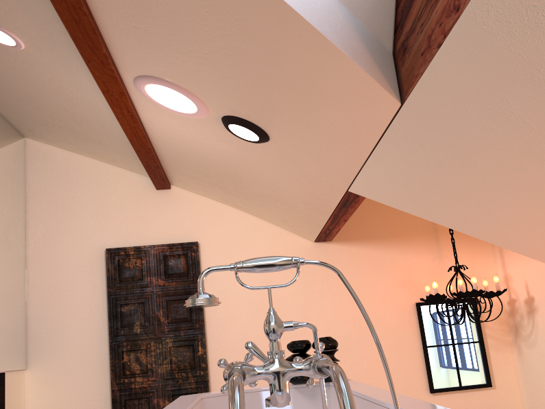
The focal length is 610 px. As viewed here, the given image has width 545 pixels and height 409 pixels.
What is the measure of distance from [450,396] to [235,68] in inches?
120

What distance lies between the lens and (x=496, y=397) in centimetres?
423

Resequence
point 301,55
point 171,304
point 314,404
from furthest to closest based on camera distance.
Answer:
point 171,304
point 314,404
point 301,55

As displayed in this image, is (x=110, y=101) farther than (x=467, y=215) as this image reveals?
Yes

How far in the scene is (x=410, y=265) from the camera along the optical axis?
4.44m

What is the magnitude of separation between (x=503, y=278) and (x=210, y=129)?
2575mm

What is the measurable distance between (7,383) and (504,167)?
3.37 metres

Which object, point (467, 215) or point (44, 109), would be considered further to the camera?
point (44, 109)

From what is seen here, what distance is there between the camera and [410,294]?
4380 mm

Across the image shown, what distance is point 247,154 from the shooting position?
3161 millimetres

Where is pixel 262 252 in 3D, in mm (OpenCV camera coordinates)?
(-74, 352, 4415)

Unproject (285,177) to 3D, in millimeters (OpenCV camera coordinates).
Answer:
(70, -144, 3246)

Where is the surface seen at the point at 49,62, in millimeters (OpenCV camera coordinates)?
(-1044, -663, 2917)

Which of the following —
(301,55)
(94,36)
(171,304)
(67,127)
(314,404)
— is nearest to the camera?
(301,55)

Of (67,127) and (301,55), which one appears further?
(67,127)

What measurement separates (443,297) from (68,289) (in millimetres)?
2560

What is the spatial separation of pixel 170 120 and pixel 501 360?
2915 mm

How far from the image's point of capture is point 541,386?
12.9 feet

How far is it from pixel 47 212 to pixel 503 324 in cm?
340

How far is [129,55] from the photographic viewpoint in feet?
8.25

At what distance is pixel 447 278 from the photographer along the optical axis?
4.42 m

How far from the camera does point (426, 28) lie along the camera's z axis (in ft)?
5.52

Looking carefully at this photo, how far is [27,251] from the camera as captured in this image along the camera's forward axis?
171 inches
